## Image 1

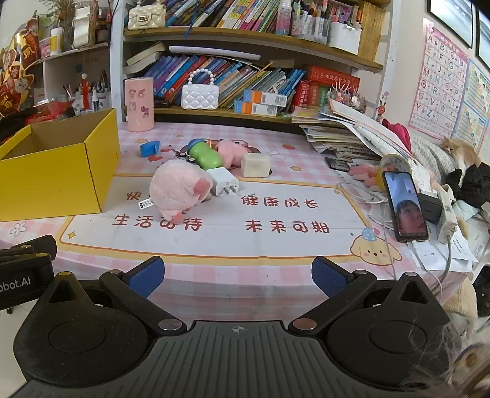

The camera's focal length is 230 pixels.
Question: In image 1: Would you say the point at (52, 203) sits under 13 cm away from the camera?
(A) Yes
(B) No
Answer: B

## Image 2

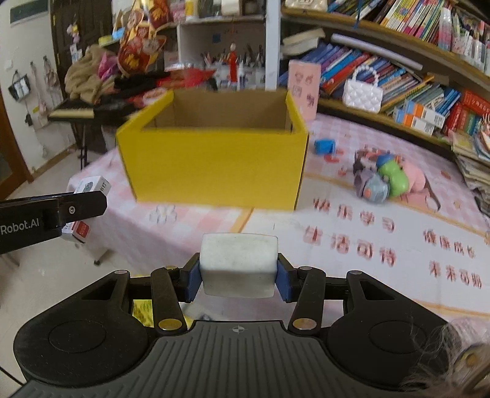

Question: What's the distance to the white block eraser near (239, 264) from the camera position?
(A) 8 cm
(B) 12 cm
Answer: B

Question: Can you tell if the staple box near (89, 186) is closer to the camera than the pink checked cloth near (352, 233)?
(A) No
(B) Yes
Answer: B

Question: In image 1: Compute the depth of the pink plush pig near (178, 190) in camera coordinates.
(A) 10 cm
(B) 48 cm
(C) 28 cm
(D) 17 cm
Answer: C

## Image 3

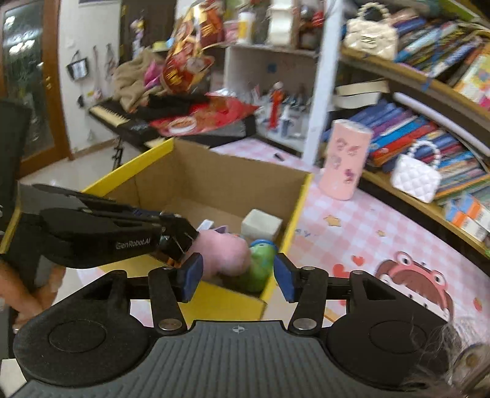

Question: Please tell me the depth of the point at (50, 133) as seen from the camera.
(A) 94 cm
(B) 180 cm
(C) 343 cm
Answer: B

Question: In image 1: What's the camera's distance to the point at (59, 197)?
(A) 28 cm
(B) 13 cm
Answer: A

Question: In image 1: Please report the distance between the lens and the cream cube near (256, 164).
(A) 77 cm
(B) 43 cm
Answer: B

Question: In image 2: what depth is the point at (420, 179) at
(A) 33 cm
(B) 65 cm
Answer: A

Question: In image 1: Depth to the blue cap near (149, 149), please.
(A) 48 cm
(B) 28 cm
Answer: A

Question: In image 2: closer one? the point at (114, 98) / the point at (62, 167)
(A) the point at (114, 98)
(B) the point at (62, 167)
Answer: A

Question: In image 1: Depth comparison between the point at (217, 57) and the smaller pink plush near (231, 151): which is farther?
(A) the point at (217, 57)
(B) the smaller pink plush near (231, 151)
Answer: A

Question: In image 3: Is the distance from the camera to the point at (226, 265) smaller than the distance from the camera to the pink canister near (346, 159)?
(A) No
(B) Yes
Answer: B

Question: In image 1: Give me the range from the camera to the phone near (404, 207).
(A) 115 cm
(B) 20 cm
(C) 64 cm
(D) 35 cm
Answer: D

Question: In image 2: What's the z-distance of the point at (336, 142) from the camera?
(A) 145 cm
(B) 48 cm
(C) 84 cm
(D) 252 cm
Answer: B

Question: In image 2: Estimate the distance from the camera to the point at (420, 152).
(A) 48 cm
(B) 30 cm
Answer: A

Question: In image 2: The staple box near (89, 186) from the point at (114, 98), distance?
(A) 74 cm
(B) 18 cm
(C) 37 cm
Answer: A

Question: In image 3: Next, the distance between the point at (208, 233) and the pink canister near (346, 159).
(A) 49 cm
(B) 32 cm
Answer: B

